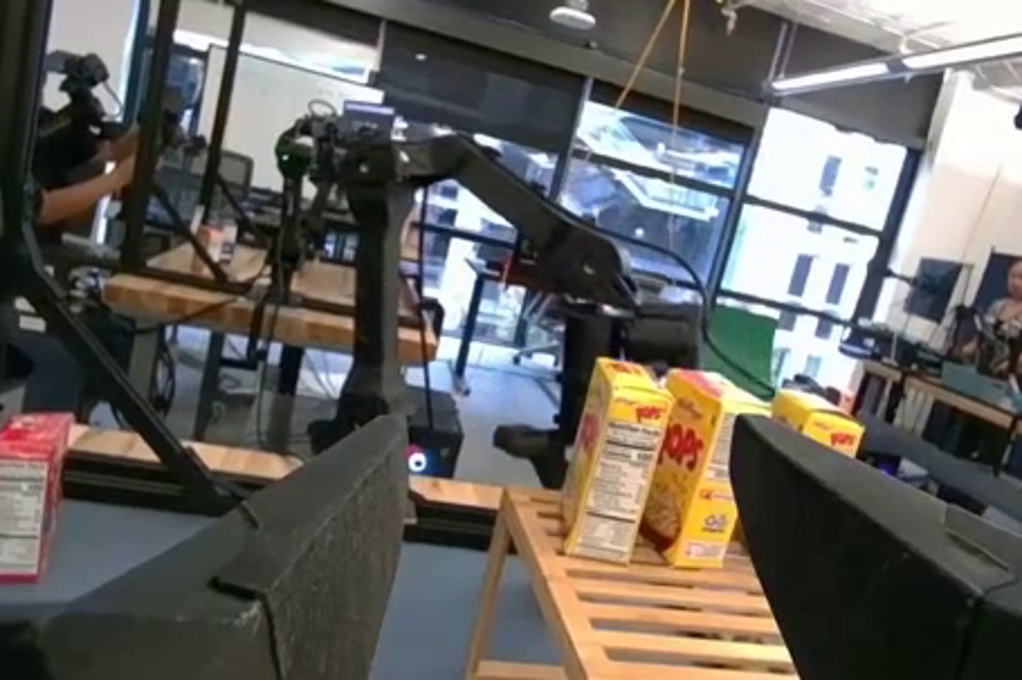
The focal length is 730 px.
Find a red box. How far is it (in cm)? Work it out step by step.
Location: (32, 443)
Edge pixels: (7, 581), (36, 413)
Size in pixels = √((36 − 7)² + (581 − 413)²) = 170 px
Real size ≈ 13.3 cm
Distance = focal length × real size / size in pixels = 730 × 13.3 / 170 = 57.1 cm
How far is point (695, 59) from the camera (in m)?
4.536
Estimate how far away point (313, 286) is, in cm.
203.3
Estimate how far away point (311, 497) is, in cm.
7.8
